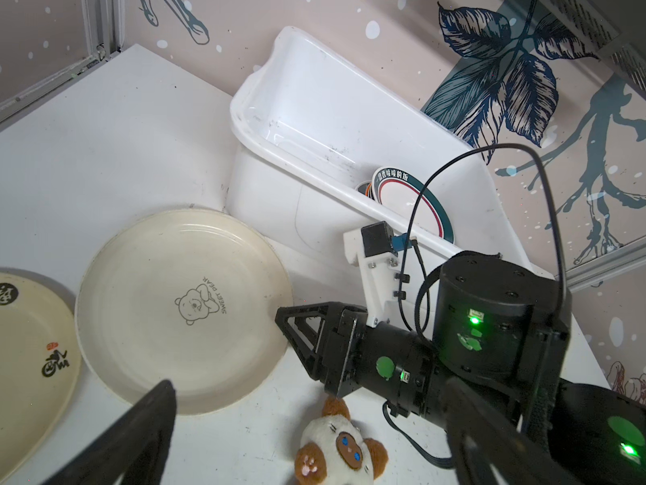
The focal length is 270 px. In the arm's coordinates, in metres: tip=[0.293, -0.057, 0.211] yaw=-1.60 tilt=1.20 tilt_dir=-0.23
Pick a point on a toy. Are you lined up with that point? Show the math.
Toy: pixel (337, 458)
Spot straight below the gripper: (198, 443)
Error right in the image ≈ 0.115 m
Error up in the image ≈ -0.010 m
Image right, in the arm's axes = (cos(yaw), sin(yaw)) = (cos(-1.60), sin(-1.60)) = (-0.029, -1.000)
Image up, in the arm's axes = (-sin(yaw), cos(yaw)) = (1.000, -0.029)
Move = error right × image right + error up × image up = 0.115 × (-0.029, -1.000) + (-0.010) × (1.000, -0.029) = (-0.013, -0.115) m
Goal = tip + move = (0.293, -0.057) + (-0.013, -0.115) = (0.280, -0.172) m
Length of the move = √((-0.013)² + (-0.115)²) = 0.116 m
Lined up (within 0.02 m)? 0.116 ≥ 0.02, so no
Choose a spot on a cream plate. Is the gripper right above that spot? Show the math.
Cream plate: pixel (186, 283)
Spot straight below the gripper: (198, 443)
Error right in the image ≈ -0.044 m
Error up in the image ≈ 0.129 m
Image right, in the arm's axes = (cos(yaw), sin(yaw)) = (cos(-1.60), sin(-1.60)) = (-0.029, -1.000)
Image up, in the arm's axes = (-sin(yaw), cos(yaw)) = (1.000, -0.029)
Move = error right × image right + error up × image up = -0.044 × (-0.029, -1.000) + 0.129 × (1.000, -0.029) = (0.130, 0.040) m
Goal = tip + move = (0.293, -0.057) + (0.130, 0.040) = (0.423, -0.017) m
Length of the move = √(0.130² + 0.040²) = 0.136 m
Lined up (within 0.02 m)? 0.136 ≥ 0.02, so no
